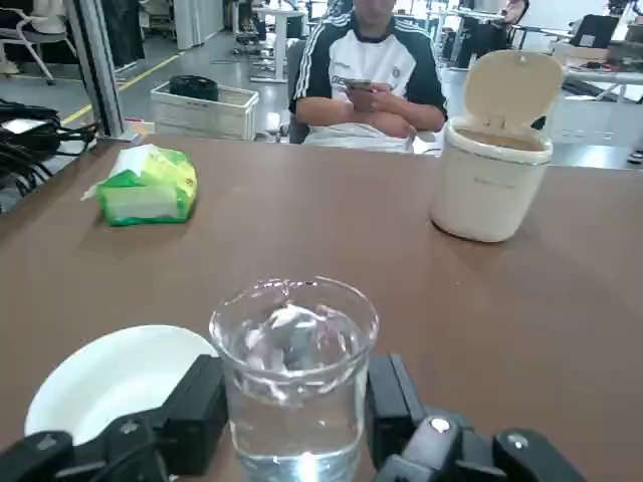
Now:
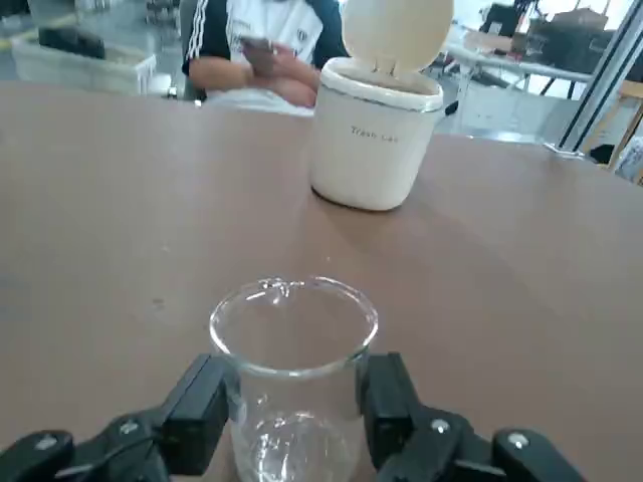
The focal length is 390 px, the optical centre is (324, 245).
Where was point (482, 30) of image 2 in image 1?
[572, 43]
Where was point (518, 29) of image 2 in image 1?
[614, 36]
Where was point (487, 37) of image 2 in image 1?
[578, 50]
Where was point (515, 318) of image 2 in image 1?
[623, 338]
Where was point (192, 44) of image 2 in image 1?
[299, 86]
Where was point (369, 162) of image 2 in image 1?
[487, 204]
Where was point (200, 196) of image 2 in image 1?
[348, 231]
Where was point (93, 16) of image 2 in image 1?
[191, 52]
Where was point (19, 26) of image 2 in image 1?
[137, 70]
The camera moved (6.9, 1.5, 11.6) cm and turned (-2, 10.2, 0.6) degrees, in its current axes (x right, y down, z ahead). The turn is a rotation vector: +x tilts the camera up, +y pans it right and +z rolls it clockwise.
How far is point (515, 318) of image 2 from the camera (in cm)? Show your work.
Match in image 1: (623, 338)
Lens distortion: small
With the camera's turn undone = (623, 338) rotated by (2, -10.2, -0.6) degrees = (524, 312)
Disparity in x = 524 − 515 = 9 px, too small to triangulate
Estimated depth ≈ 33.8 cm
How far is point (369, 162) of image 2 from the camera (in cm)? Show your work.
Match in image 1: (487, 204)
Lens distortion: small
With the camera's turn undone = (487, 204) rotated by (2, -10.2, -0.6) degrees = (410, 192)
Disparity in x = 410 − 369 = 41 px
Pixels from centre = 410 − 324 = 86 px
Depth = (focal length × move right − pixels from centre × move ahead) / disparity = (390 × 6.9 − 86 × 11.6) / 41 = (2691 − 997.6) / 41 = 1693.4 / 41 = 41.3 cm
